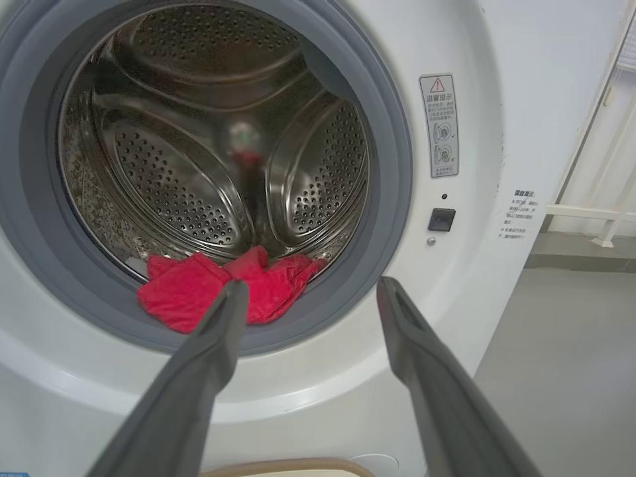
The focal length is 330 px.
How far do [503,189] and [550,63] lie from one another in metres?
0.10

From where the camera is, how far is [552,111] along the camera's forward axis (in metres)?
0.23

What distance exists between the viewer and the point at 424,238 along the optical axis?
293 mm

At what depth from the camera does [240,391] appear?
349mm

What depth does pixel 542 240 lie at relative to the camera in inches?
51.08

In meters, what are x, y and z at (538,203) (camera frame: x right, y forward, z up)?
(0.189, 0.271, 0.030)

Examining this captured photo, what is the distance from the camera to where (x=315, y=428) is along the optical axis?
37.1 centimetres

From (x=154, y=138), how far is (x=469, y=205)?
1.553 ft

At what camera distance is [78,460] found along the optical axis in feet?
1.11

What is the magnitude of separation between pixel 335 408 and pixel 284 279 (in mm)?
153

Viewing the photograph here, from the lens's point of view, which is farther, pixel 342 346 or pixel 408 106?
pixel 342 346

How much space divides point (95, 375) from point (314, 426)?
231 millimetres

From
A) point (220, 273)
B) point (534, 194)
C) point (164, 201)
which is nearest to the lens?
point (534, 194)

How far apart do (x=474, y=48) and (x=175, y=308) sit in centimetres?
33.6

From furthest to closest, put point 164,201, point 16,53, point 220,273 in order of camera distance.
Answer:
point 164,201, point 220,273, point 16,53

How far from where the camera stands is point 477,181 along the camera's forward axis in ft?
0.88

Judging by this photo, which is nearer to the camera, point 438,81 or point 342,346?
point 438,81

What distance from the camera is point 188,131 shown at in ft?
1.72

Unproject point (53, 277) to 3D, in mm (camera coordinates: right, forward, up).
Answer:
(-213, 257, -31)

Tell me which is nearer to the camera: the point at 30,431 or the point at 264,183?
the point at 30,431

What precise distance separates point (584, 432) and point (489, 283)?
57.8cm

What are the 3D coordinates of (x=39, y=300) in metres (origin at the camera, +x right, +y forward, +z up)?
(-0.231, 0.265, -0.052)

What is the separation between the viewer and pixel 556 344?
82.9 cm
